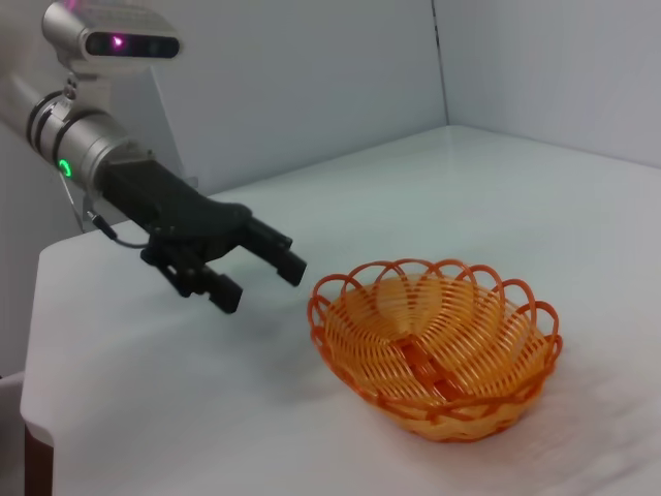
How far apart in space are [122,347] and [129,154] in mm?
155

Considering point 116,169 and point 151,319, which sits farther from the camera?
point 151,319

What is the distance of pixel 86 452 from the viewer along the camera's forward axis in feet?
1.247

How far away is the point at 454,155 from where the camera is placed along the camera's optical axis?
800mm

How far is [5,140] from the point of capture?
3.400 ft

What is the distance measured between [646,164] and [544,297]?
274mm

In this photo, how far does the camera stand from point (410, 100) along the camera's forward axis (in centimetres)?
92.7

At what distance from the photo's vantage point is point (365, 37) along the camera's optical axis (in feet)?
2.869

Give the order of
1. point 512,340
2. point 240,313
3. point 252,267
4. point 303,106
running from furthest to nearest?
point 303,106 > point 252,267 > point 240,313 > point 512,340

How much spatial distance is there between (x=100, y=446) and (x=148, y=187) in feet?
0.552

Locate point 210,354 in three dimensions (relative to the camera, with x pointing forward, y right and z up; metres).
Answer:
(0.457, -0.093, -0.077)

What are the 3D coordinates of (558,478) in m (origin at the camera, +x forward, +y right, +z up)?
(0.289, 0.101, -0.105)

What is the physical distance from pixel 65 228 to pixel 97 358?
0.700 metres

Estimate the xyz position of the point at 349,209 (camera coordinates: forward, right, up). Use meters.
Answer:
(0.691, 0.014, 0.045)

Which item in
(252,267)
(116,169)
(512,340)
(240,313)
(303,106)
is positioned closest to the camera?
(512,340)

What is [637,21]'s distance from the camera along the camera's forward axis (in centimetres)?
57.8

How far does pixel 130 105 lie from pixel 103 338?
61.6 centimetres

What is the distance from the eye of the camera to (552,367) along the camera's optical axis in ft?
0.983

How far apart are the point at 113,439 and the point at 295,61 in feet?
1.972

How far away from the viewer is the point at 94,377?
462 mm

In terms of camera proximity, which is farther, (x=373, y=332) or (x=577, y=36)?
(x=577, y=36)

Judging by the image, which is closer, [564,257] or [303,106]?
[564,257]

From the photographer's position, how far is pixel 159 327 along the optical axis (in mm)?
518
